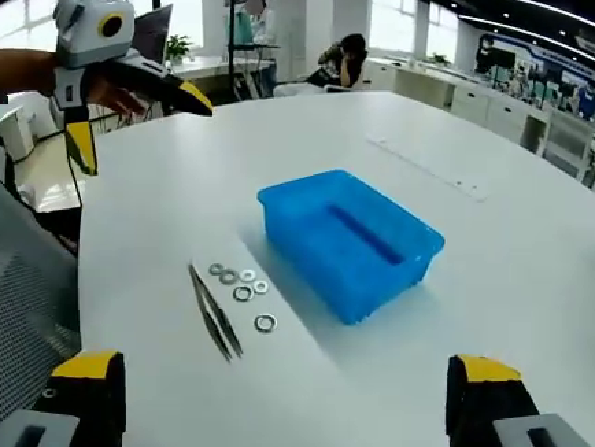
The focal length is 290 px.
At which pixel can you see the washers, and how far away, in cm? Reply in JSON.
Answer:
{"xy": [243, 290], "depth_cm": 26.8}

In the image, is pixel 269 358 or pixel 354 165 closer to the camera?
pixel 269 358

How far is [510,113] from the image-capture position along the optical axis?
5.905ft

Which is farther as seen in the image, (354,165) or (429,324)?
(354,165)

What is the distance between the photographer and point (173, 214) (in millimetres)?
363

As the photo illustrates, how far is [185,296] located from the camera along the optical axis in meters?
0.256

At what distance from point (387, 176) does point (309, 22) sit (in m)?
4.305

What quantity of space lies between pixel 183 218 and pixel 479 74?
5.284 meters

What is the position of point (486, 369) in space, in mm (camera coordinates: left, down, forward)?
(-67, 51, 76)

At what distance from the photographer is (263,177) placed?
0.451 metres

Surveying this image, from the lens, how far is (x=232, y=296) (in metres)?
0.260

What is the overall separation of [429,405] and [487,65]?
5278 mm

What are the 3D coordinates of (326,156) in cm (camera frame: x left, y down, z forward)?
(-5.5, -12.3, 52.6)

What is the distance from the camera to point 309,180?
1.117 ft

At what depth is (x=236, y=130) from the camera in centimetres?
64.0

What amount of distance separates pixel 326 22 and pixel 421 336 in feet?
14.444

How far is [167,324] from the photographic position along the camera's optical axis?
0.750ft

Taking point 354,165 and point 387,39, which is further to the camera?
point 387,39
